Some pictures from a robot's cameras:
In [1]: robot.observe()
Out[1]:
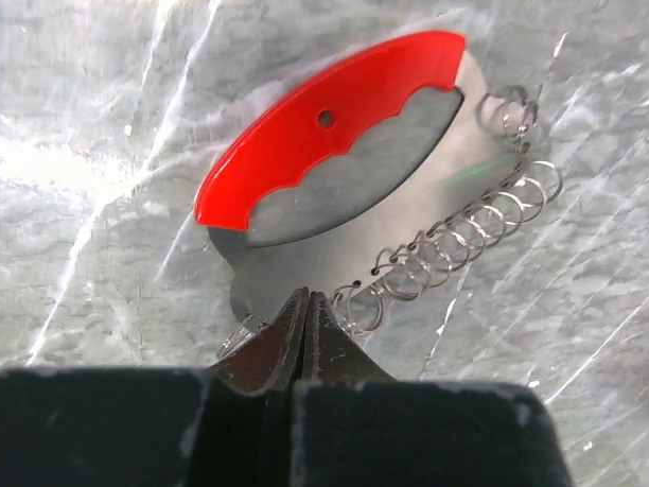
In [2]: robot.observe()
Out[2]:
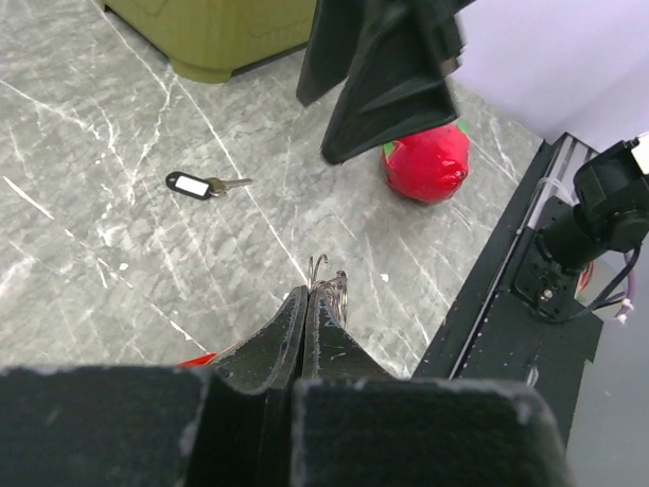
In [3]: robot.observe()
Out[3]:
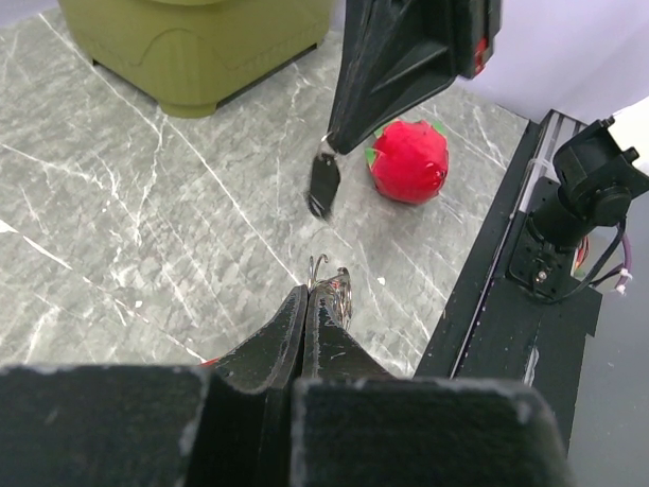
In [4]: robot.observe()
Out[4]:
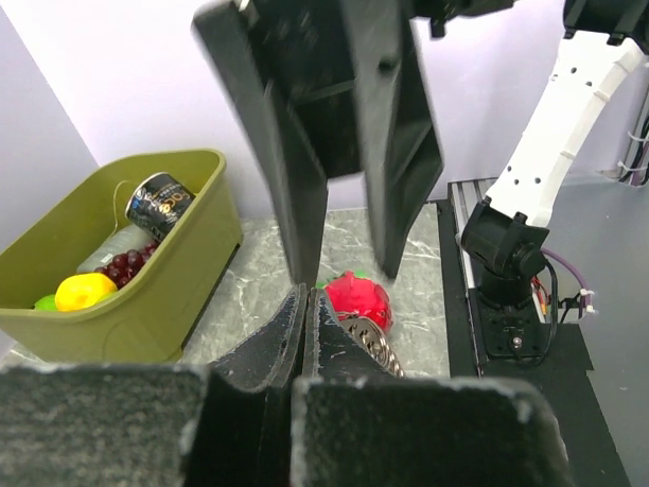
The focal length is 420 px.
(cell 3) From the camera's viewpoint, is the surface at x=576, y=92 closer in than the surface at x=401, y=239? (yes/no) no
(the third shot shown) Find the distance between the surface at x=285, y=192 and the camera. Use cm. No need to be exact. 50cm
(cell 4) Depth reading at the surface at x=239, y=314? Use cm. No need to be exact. 64cm
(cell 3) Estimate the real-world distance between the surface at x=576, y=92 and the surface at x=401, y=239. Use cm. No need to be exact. 44cm
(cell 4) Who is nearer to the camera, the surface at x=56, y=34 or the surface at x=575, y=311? the surface at x=575, y=311
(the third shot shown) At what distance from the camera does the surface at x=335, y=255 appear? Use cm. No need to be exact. 46cm
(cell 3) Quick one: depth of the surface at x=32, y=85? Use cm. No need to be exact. 53cm
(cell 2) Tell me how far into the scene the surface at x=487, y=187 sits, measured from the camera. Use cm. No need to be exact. 56cm
